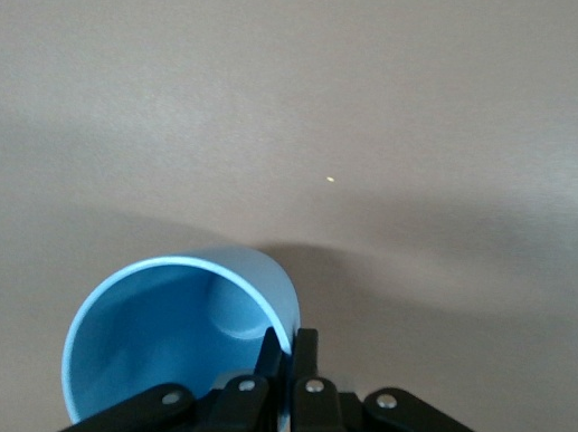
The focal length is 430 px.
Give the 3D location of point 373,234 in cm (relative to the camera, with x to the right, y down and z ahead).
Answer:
(4.8, 1.1, 24.0)

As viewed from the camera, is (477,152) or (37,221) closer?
(477,152)

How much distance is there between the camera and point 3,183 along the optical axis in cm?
26.4

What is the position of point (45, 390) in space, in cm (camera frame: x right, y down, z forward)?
(-14.7, 10.6, 27.4)

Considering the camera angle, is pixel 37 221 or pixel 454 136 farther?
pixel 37 221

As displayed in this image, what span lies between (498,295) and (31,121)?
28.4 centimetres

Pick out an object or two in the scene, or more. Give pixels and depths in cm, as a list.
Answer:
- small light-blue tapered plastic cup (176,338): 20.7 cm

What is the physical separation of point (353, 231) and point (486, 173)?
0.08 metres

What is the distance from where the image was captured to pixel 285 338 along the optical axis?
140 millimetres

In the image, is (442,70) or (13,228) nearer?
(442,70)

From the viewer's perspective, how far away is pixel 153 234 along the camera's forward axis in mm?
256

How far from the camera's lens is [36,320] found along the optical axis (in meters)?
0.27

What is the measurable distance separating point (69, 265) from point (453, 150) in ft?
0.76

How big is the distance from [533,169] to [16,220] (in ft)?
0.98

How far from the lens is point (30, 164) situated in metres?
0.26

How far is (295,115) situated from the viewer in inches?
9.41

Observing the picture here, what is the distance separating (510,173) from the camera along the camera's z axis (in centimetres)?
22.8

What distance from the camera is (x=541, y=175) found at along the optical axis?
22.6 centimetres
